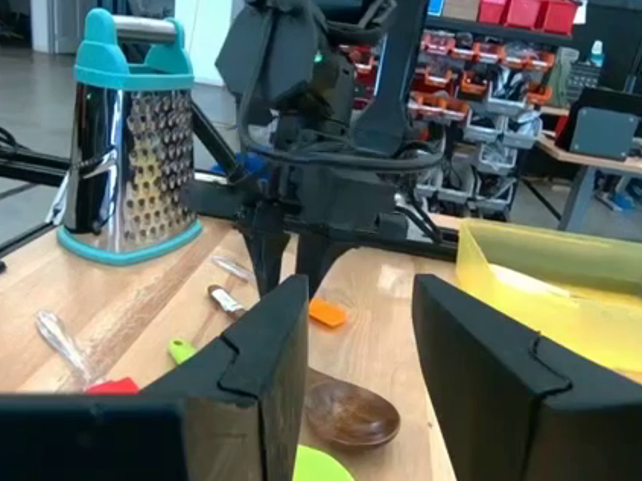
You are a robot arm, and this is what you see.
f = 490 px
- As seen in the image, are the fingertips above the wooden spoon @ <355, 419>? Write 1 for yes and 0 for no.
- 1
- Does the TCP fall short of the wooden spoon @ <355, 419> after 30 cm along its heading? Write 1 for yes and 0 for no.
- 0
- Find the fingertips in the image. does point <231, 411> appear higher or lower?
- lower
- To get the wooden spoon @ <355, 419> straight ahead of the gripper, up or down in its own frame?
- down
